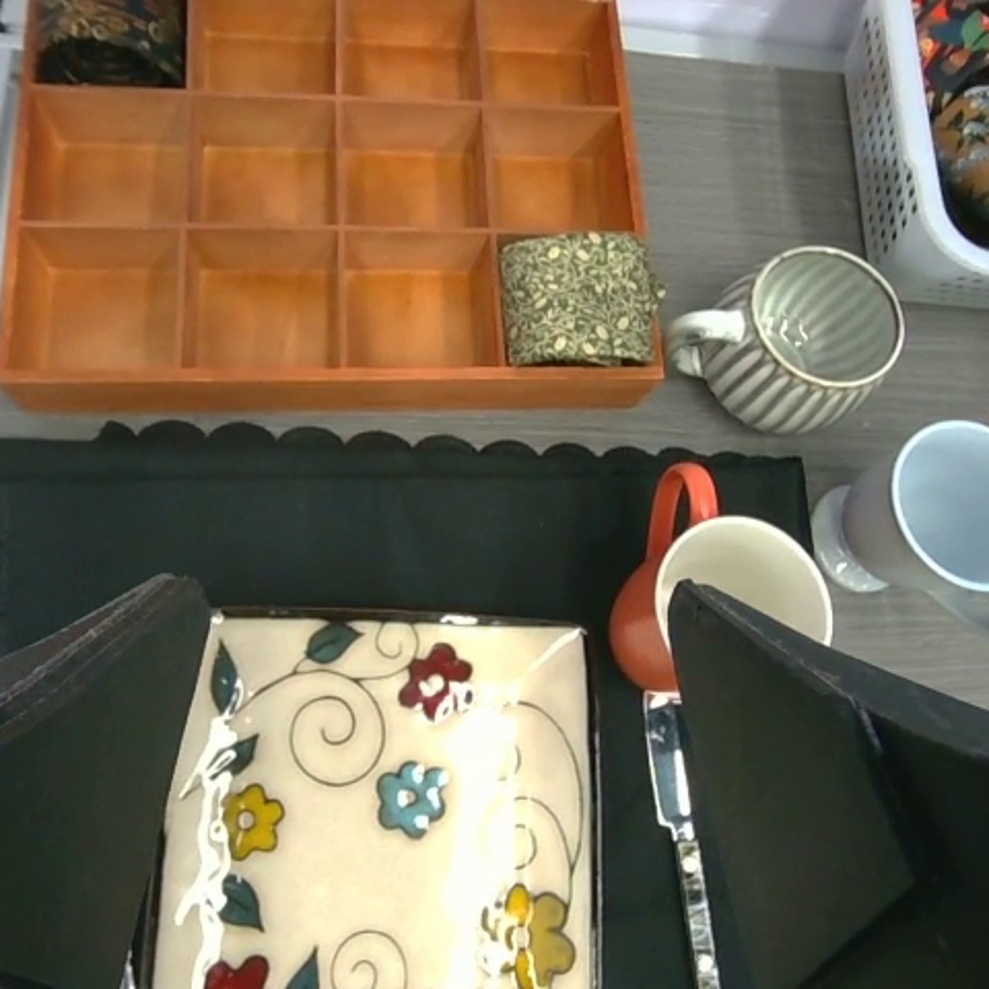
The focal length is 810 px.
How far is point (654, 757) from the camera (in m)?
0.425
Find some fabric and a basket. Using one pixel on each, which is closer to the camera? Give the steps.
Fabric: pixel (582, 293), depth ≈ 41.4 cm
Basket: pixel (915, 246), depth ≈ 45.9 cm
Depths: 41.4 < 45.9
Closer: fabric
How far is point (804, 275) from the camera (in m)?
0.453
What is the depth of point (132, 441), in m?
0.435
